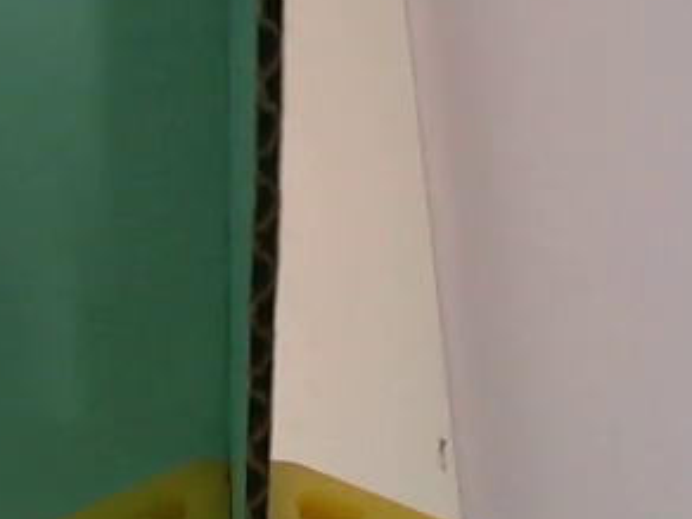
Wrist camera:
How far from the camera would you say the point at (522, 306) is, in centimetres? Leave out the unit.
54.0
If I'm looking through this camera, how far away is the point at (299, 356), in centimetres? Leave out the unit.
34.4
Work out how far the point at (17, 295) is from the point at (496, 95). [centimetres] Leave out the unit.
41.4
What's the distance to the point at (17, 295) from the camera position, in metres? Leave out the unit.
0.121
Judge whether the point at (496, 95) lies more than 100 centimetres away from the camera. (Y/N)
N.
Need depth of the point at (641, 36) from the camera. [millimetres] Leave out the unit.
467
